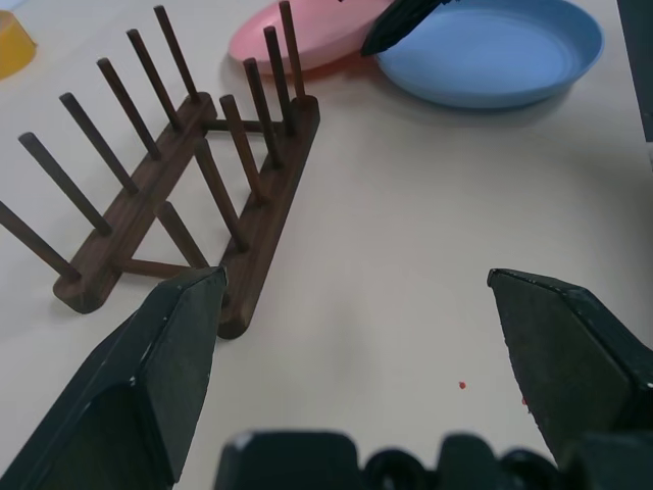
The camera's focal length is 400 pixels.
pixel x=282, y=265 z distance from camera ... 25.2 cm
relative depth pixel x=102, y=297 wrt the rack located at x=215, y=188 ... 4.4 cm
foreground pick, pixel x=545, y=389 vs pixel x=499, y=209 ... pixel x=545, y=389
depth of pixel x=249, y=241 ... 24.2 cm
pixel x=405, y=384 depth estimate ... 19.8 cm
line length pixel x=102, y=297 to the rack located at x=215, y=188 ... 11.2 cm
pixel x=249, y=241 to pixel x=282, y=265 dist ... 2.6 cm
